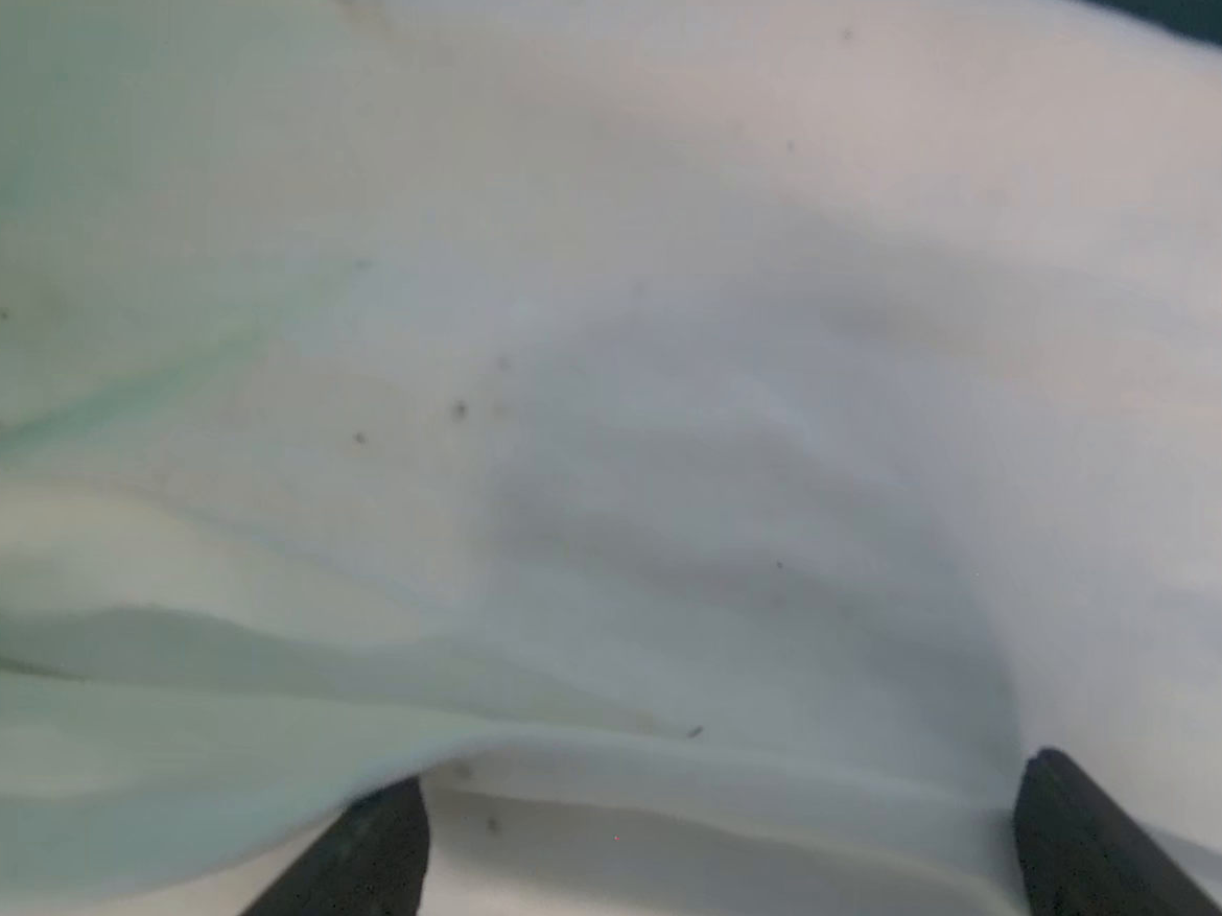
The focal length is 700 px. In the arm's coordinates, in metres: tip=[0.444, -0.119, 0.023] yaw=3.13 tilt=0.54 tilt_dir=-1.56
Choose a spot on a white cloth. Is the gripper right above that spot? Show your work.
White cloth: at (486, 308)
Spot straight below the gripper: (697, 735)
Offset right in the picture ≈ -0.032 m
Offset up in the picture ≈ 0.060 m
Picture right, in the arm's axes = (cos(yaw), sin(yaw)) = (cos(3.13), sin(3.13)) = (-1.000, 0.012)
Picture up, in the arm's axes = (-sin(yaw), cos(yaw)) = (-0.012, -1.000)
Move = offset right · picture right + offset up · picture up = -0.032 · (-1.000, 0.012) + 0.060 · (-0.012, -1.000) = (0.031, -0.060) m
New position = tip + move = (0.444, -0.119) + (0.031, -0.060) = (0.475, -0.179) m
Distance to move = √(0.031² + (-0.060)²) = 0.068 m
Lined up (within 0.02 m)? 0.068 ≥ 0.02, so no
